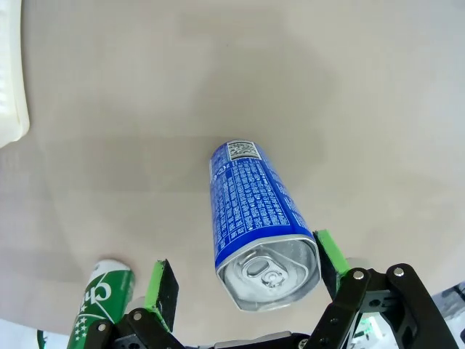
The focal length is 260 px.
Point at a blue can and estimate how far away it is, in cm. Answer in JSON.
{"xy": [254, 219], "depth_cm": 12.6}
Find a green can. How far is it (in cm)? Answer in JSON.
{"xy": [105, 306], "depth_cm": 20.7}
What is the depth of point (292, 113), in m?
0.21
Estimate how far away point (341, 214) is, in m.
0.27
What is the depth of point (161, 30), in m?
0.17
